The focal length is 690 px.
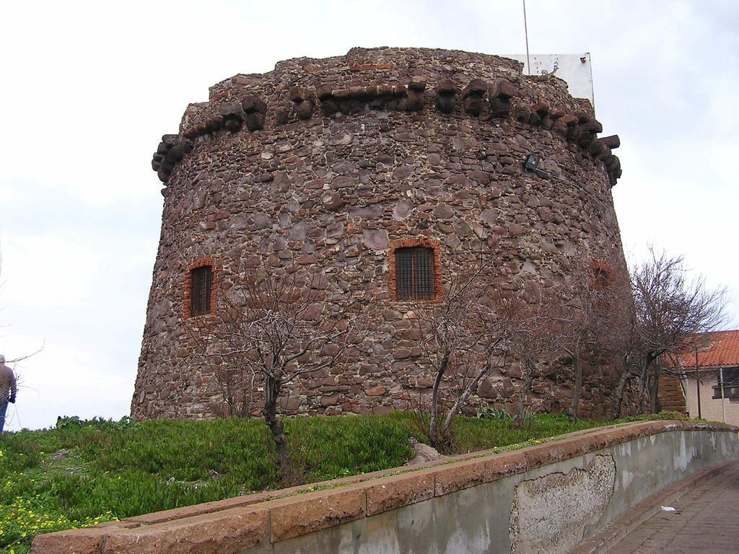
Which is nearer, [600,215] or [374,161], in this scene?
[374,161]

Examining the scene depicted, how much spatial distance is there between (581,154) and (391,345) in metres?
6.69

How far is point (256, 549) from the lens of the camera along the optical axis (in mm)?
3217

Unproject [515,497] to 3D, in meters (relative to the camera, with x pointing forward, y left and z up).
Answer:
(5.53, -1.18, -1.77)

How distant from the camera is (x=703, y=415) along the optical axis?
1356 inches

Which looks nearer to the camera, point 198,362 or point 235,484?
point 235,484

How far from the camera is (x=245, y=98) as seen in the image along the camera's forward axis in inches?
538

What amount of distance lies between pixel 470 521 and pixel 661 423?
22.3 feet

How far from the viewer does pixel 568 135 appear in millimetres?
14953

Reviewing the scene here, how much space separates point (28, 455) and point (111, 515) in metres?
3.04

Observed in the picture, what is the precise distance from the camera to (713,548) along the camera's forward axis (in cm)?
685

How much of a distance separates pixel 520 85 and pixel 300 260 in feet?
19.2

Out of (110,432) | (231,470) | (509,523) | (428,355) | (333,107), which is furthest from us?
(333,107)

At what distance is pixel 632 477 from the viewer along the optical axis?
8656mm

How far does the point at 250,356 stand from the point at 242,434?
1.74 metres

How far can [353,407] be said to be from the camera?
465 inches

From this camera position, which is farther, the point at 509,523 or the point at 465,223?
the point at 465,223

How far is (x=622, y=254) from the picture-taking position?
16.3 m

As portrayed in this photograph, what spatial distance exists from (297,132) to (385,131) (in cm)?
174

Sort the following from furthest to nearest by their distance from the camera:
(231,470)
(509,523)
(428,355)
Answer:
(428,355), (231,470), (509,523)

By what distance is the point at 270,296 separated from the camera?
811 cm

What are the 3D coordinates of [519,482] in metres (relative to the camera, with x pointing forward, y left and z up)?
(5.63, -1.23, -1.68)

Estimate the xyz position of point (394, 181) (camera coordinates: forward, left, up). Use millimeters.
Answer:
(12836, -465, 1786)
